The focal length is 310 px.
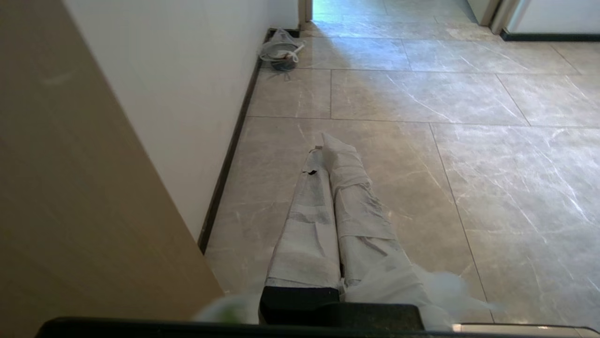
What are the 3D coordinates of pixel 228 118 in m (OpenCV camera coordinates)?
(-0.250, -0.195, 1.081)

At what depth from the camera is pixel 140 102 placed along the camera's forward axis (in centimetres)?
55.1

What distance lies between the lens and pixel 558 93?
1.38 m

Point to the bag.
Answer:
(417, 287)

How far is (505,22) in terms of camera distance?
1722 mm

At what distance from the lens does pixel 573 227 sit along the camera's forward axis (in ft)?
2.97

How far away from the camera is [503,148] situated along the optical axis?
1.14 m

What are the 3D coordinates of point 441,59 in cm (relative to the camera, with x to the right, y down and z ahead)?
(75.6, -59.9, 159.2)

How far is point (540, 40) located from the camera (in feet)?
5.64

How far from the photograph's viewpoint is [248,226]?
922 millimetres

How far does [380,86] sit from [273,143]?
0.62 meters

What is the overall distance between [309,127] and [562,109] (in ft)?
3.62

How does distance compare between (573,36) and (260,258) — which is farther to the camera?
(573,36)

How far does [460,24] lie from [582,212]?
144.1 centimetres

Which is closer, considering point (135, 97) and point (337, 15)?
point (135, 97)

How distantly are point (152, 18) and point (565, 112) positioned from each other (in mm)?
1587

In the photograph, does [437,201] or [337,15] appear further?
[337,15]

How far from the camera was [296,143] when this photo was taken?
3.826 feet
